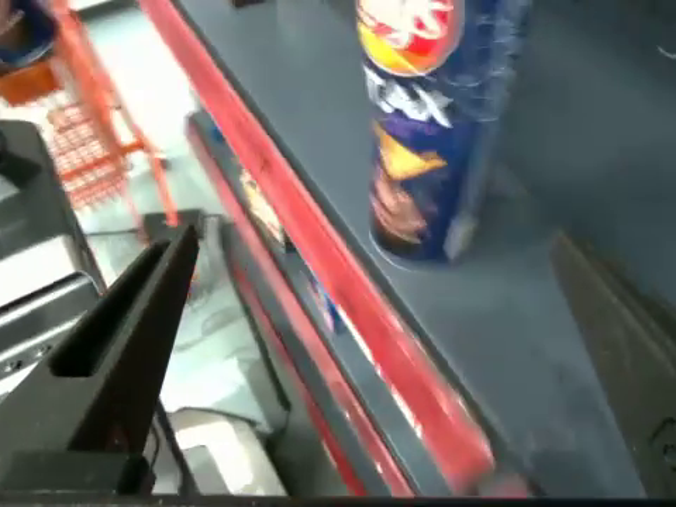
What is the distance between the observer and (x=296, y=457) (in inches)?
44.35

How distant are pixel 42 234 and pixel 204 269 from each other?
101.1 cm

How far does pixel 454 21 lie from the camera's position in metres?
0.156

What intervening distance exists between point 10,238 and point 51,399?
468 millimetres

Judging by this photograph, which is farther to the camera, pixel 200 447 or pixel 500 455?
pixel 200 447

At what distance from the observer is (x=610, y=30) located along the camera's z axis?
396mm

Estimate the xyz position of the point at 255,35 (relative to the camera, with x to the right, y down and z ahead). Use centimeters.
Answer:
(-7.7, -20.5, 43.1)

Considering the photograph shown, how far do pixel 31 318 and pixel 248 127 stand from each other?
10.10 inches

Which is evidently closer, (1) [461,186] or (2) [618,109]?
(1) [461,186]

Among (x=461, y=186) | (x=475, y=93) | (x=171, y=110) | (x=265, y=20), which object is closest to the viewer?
(x=475, y=93)

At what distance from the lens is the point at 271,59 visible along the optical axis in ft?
1.354

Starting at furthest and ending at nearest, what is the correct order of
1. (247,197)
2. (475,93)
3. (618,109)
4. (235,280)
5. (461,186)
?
(235,280) → (247,197) → (618,109) → (461,186) → (475,93)

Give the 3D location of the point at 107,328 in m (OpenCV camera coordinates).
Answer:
(-0.045, 0.015, 0.089)

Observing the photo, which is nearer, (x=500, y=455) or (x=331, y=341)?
(x=500, y=455)

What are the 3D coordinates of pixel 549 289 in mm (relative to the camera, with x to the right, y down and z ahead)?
(134, 23, 288)

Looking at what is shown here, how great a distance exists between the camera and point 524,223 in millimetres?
316

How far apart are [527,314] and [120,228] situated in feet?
4.835

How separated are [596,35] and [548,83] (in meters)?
0.071

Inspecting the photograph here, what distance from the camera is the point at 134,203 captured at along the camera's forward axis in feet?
5.156

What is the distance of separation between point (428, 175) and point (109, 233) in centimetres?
150.0

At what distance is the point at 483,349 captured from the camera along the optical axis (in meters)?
0.271

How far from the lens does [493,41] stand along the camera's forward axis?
0.160 meters

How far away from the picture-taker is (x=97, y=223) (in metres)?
1.527
